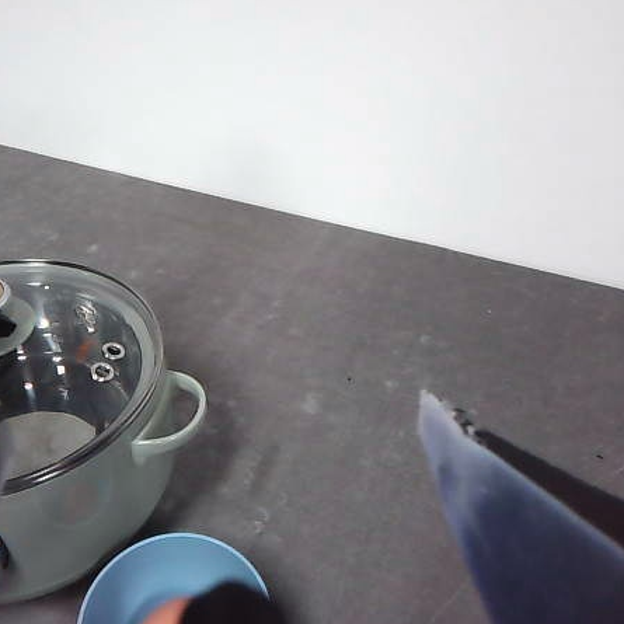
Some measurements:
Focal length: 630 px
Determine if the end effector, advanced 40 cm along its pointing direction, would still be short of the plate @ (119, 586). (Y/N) N
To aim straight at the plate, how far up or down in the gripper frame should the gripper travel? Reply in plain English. Move 25.3 cm down.
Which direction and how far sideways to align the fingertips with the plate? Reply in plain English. From here, 6.6 cm left.
